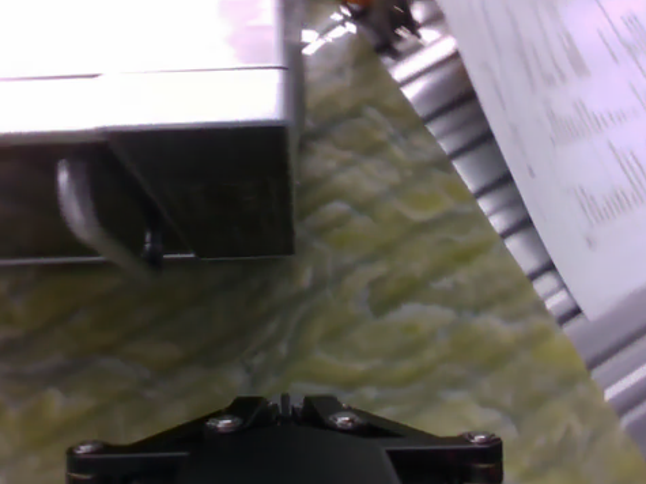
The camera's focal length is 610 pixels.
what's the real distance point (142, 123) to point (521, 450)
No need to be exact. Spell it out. Fifteen inches
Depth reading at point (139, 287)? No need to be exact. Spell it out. Twenty inches
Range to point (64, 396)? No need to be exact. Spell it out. Nineteen inches
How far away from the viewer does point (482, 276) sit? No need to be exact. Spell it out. Twenty inches
